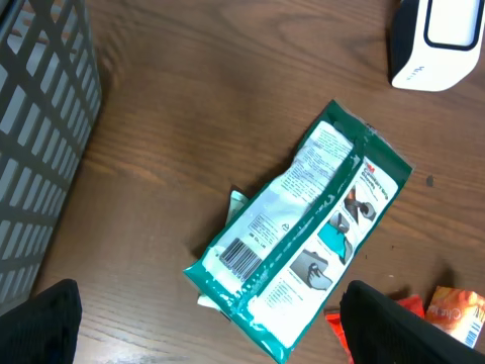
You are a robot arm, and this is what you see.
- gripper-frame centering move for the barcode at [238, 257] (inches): 1.2 right, then 5.7 down
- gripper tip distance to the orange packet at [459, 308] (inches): 15.2
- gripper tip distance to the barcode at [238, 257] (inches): 9.8
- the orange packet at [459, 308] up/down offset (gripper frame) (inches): 8.0 down
